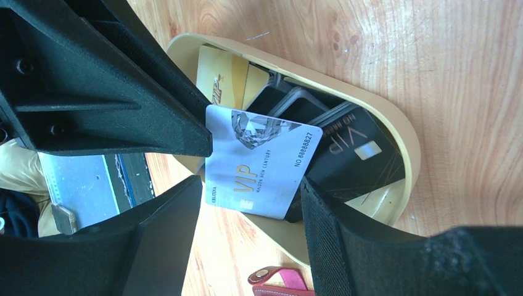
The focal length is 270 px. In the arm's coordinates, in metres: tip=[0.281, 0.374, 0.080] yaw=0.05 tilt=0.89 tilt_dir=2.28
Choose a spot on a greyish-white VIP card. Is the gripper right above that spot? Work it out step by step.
Greyish-white VIP card: pixel (264, 145)
Where the gripper would land: (248, 181)
Gap right in the image ≈ 0.017 m
Gap up in the image ≈ 0.024 m
Image right, in the arm's axes = (cos(yaw), sin(yaw)) = (cos(0.05), sin(0.05)) = (0.999, 0.050)
Image up, in the arm's axes = (-sin(yaw), cos(yaw)) = (-0.050, 0.999)
Move = gap right × image right + gap up × image up = 0.017 × (0.999, 0.050) + 0.024 × (-0.050, 0.999) = (0.016, 0.025) m
Target = tip + move = (0.281, 0.374) + (0.016, 0.025) = (0.297, 0.399) m
Length of the move = √(0.016² + 0.025²) = 0.030 m
Lined up (within 0.02 m)? 0.030 ≥ 0.02, so no
